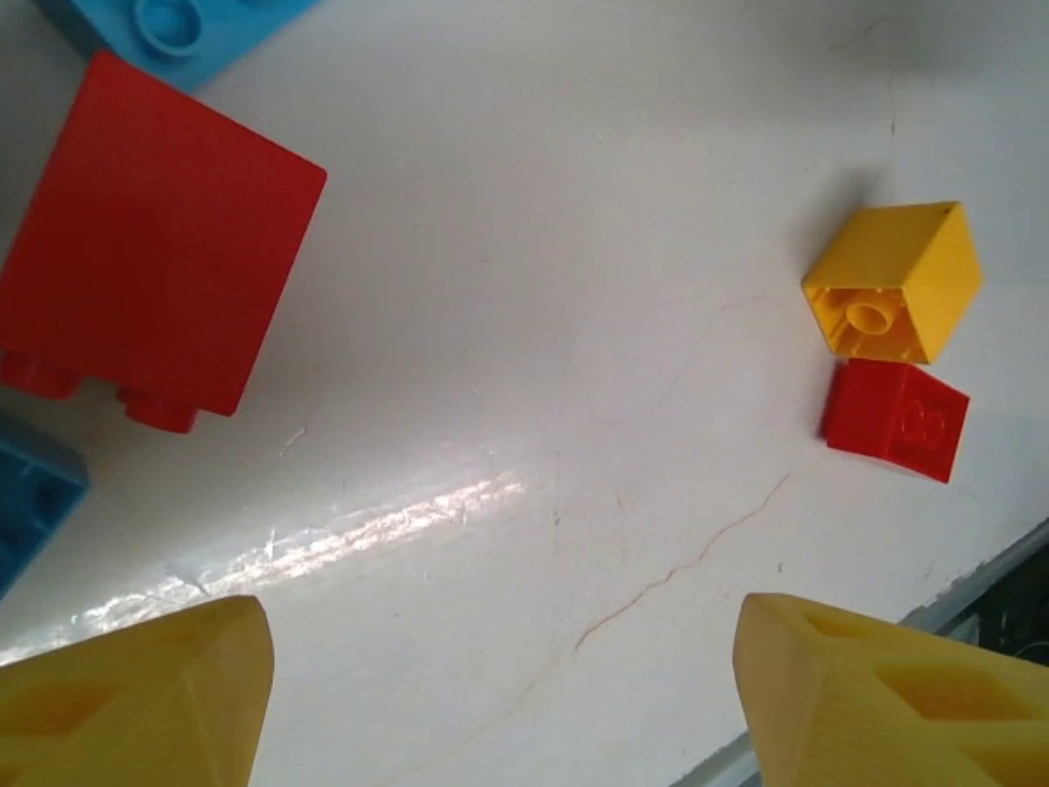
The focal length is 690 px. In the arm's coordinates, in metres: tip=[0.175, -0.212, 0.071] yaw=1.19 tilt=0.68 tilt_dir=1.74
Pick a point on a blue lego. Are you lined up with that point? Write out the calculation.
Blue lego: pixel (180, 18)
Going straight down, the gripper lands at: (341, 521)
Gap right in the picture ≈ -0.029 m
Gap up in the picture ≈ 0.085 m
Picture right, in the arm's axes = (cos(yaw), sin(yaw)) = (cos(1.19), sin(1.19)) = (0.372, 0.928)
Picture up, in the arm's axes = (-sin(yaw), cos(yaw)) = (-0.928, 0.372)
Move = gap right × picture right + gap up × picture up = -0.029 × (0.372, 0.928) + 0.085 × (-0.928, 0.372) = (-0.090, 0.005) m
New position = tip + move = (0.175, -0.212) + (-0.090, 0.005) = (0.085, -0.207) m
Length of the move = √((-0.090)² + 0.005²) = 0.090 m
Lined up (within 0.02 m)? 0.090 ≥ 0.02, so no
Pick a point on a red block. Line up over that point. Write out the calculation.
Red block: pixel (158, 245)
Going straight down, the gripper lands at: (341, 521)
Gap right in the picture ≈ -0.035 m
Gap up in the picture ≈ 0.053 m
Picture right, in the arm's axes = (cos(yaw), sin(yaw)) = (cos(1.19), sin(1.19)) = (0.372, 0.928)
Picture up, in the arm's axes = (-sin(yaw), cos(yaw)) = (-0.928, 0.372)
Move = gap right × picture right + gap up × picture up = -0.035 × (0.372, 0.928) + 0.053 × (-0.928, 0.372) = (-0.062, -0.013) m
New position = tip + move = (0.175, -0.212) + (-0.062, -0.013) = (0.113, -0.225) m
Length of the move = √((-0.062)² + (-0.013)²) = 0.063 m
Lined up before the move (within 0.02 m)? 0.063 ≥ 0.02, so no
